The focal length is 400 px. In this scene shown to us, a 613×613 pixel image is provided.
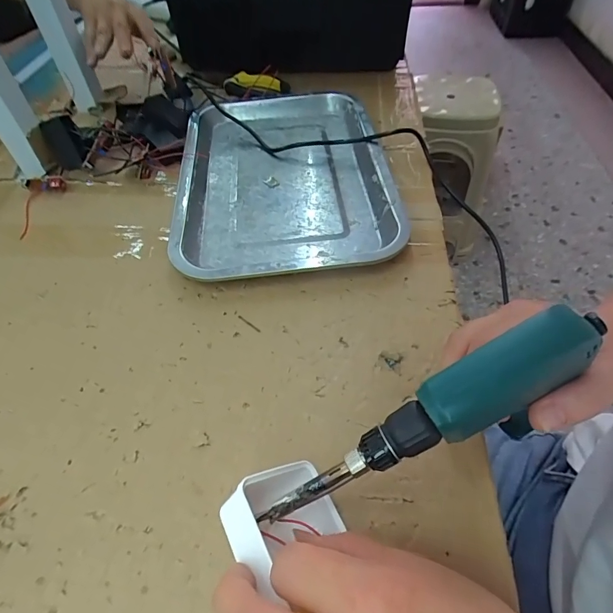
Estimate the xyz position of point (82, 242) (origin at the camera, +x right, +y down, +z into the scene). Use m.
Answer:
(-0.218, -0.062, 0.385)

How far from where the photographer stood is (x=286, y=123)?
50.8cm

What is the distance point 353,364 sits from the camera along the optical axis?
287mm

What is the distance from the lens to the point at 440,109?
1.13 m

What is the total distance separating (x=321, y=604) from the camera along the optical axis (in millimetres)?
140

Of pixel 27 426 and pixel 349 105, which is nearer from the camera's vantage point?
pixel 27 426

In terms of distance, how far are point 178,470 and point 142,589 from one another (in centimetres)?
6.0

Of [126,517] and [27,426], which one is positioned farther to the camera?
[27,426]

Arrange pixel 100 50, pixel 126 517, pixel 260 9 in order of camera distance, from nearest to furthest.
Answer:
pixel 126 517 < pixel 100 50 < pixel 260 9

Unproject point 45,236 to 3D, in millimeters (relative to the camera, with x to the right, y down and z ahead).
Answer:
(-259, -69, 394)

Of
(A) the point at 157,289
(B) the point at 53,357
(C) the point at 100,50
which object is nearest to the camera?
(B) the point at 53,357

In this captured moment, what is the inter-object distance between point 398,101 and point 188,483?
20.60 inches

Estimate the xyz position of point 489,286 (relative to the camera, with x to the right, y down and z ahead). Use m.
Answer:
(0.640, -0.069, 1.382)

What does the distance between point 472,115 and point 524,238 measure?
664 mm

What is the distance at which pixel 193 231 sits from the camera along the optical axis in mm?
368

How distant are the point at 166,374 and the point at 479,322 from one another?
0.22 m

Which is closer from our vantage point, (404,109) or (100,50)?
(100,50)

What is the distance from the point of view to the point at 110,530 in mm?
229

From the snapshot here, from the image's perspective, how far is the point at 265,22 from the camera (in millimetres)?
546

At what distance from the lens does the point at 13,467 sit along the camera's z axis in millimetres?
253

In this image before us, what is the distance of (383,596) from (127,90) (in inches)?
25.66

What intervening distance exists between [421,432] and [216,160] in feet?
1.27

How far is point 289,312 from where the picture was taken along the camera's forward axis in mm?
318
